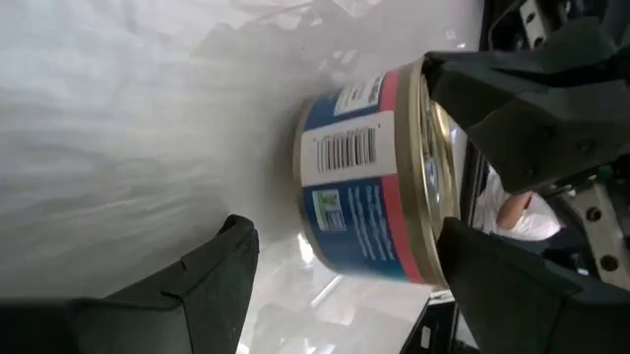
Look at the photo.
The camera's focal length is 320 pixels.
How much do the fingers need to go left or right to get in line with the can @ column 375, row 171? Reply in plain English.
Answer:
0.01 m to the right, roughly.
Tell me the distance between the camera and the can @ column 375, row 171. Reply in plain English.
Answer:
I'd estimate 0.11 m.
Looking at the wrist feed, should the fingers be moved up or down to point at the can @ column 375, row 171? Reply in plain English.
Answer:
Move up in the image.
